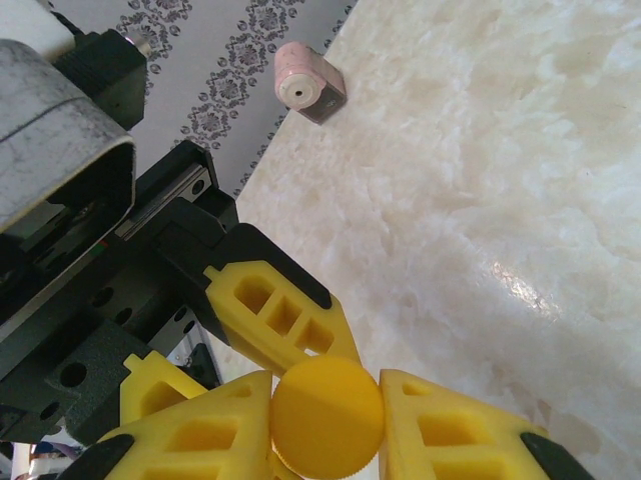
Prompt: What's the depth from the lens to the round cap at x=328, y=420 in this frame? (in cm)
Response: 8.1 cm

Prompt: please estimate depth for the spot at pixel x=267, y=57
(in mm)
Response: 619 mm

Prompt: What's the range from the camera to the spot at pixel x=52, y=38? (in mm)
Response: 67 mm

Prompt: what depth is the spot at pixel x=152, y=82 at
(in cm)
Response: 56.4 cm

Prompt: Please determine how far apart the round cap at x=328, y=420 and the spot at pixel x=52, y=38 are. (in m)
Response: 0.087 m

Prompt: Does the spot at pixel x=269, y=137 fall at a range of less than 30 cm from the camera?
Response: no

